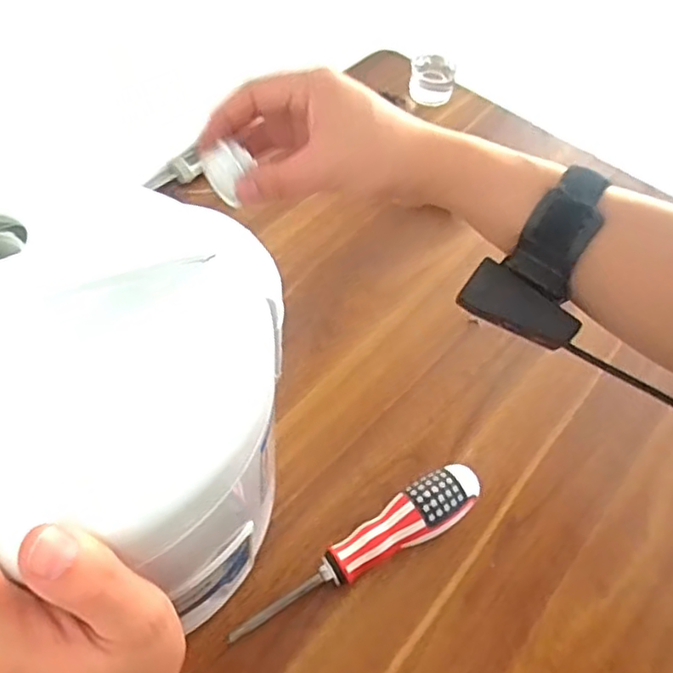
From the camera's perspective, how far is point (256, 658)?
15.61 inches

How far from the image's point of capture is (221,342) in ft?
0.969

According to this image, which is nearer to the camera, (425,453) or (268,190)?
(268,190)

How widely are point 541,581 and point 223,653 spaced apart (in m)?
0.211

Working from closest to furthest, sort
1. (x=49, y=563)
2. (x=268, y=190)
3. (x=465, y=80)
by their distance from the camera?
(x=49, y=563), (x=268, y=190), (x=465, y=80)

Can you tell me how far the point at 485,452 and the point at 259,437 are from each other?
0.242 m

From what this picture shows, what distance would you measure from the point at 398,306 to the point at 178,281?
0.300 meters

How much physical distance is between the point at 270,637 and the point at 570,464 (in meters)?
0.250

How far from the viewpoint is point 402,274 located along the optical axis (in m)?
0.586

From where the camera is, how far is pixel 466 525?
45.2 cm

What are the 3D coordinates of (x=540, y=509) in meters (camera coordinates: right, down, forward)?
(0.146, 0.124, 0.465)

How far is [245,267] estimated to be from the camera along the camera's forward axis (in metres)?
0.312

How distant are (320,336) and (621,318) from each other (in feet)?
0.792

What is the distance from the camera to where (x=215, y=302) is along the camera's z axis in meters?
0.297

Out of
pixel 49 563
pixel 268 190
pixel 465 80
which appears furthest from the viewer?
pixel 465 80

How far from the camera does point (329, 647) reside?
1.321 feet

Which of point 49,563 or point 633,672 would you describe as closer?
point 49,563

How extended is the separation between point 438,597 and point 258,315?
9.31 inches

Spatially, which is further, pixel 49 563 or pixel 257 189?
pixel 257 189

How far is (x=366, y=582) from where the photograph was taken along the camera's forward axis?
0.425 meters

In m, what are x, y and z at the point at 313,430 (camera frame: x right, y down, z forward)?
(-0.017, 0.070, 0.484)

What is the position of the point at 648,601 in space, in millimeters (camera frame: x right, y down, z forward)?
(206, 174, 427)

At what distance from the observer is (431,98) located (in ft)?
2.498
